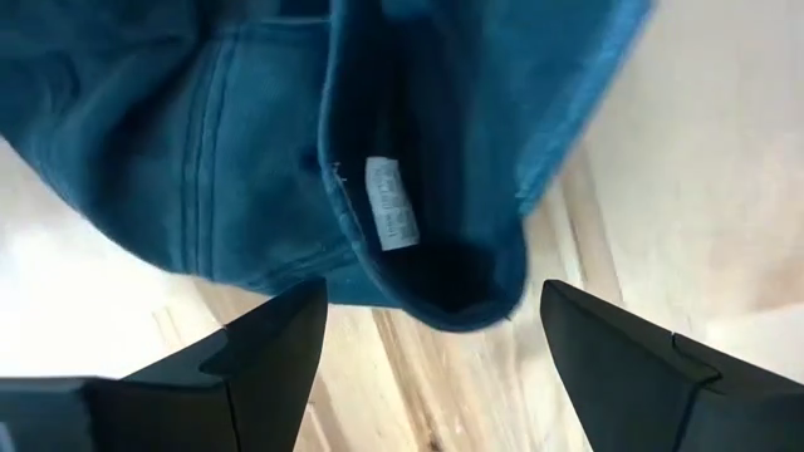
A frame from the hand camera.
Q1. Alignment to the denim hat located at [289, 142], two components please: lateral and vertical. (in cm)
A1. 4.8 centimeters left and 3.7 centimeters up to line up with the denim hat located at [289, 142].

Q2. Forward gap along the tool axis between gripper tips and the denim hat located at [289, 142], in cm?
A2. Approx. 3.7 centimeters.

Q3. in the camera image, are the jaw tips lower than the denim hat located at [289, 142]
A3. Yes.

